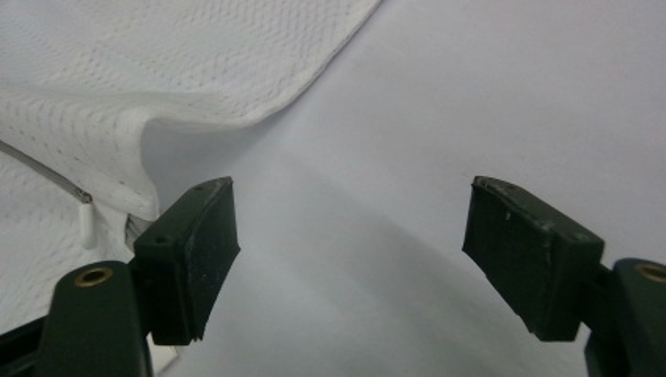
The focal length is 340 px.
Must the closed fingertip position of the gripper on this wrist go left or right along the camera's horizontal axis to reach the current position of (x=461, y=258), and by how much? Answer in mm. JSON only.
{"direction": "right", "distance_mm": 39}

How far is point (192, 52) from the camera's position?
202 millimetres

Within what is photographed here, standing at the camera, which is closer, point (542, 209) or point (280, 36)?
point (542, 209)

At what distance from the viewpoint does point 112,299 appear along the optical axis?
0.194 ft

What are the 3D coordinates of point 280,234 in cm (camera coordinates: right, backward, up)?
(-2.2, -14.2, -1.9)

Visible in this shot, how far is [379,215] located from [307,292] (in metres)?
0.042

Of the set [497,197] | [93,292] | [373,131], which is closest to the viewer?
[93,292]

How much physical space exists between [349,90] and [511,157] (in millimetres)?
82

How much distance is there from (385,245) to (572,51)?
13.4 centimetres

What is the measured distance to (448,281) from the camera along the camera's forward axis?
0.404 feet

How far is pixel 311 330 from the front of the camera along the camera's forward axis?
12.3 centimetres

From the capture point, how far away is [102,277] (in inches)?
2.55

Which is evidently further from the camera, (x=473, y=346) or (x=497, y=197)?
(x=473, y=346)

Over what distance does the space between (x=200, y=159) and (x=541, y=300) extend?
0.147 m

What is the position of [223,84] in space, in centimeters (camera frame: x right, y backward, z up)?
(-5.9, -18.5, 5.7)

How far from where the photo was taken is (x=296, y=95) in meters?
0.175

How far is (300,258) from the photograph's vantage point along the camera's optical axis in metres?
0.136

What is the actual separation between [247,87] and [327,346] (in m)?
0.133

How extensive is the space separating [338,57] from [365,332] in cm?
13.8

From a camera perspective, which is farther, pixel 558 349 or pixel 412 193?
pixel 412 193

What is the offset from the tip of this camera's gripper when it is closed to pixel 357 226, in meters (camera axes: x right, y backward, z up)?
(0.001, -0.027, -0.009)

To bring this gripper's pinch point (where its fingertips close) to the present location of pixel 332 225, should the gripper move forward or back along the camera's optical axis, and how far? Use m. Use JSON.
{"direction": "forward", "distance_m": 0.029}

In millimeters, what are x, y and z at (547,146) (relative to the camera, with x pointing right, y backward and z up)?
(91, -143, 17)

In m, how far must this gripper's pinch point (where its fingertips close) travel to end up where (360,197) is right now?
0.033

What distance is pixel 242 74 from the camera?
18.7 cm

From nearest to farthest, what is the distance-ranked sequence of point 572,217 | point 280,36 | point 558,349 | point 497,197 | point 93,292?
point 93,292
point 497,197
point 558,349
point 572,217
point 280,36

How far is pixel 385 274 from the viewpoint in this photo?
12.8 centimetres
